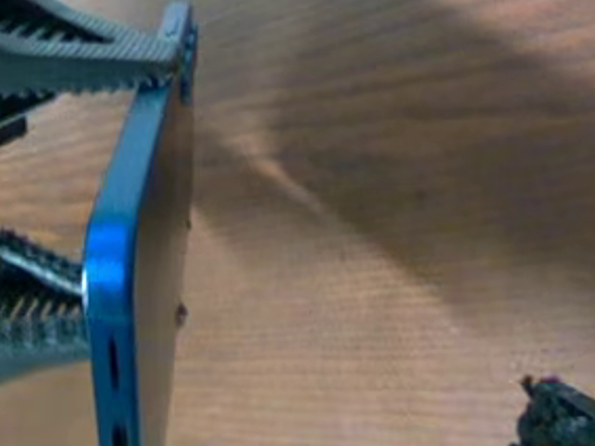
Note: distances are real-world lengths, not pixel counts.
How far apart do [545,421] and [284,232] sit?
206mm

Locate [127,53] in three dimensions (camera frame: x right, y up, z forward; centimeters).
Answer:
(-3.7, 3.7, 14.3)

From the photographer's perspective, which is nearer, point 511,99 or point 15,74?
point 15,74

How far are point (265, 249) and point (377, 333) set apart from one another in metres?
0.064

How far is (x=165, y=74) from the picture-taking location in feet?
0.480

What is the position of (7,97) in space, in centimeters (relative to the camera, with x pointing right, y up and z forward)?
(-10.1, 4.4, 22.4)

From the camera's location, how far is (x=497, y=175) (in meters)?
0.258

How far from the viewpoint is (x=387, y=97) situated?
29.2 centimetres

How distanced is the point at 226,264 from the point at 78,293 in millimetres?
114

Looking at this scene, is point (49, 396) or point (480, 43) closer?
point (480, 43)

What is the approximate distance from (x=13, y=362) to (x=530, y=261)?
0.552 ft

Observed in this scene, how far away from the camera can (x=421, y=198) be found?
271 millimetres

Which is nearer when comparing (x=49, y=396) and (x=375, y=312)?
(x=375, y=312)

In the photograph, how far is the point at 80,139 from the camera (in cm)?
39.6

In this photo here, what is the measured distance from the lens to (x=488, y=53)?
275 millimetres

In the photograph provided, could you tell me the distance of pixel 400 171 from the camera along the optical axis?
278mm

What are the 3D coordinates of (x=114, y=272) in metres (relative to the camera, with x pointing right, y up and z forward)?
(-0.027, -0.007, 0.097)

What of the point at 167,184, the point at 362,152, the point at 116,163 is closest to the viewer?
the point at 116,163

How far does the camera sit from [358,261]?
0.276 m

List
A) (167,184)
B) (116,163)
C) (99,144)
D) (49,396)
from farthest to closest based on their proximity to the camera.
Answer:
(99,144) > (49,396) > (167,184) > (116,163)

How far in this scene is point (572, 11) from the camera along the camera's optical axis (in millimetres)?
264

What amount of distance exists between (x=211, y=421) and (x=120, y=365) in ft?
0.633

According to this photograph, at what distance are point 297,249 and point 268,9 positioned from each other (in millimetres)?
131
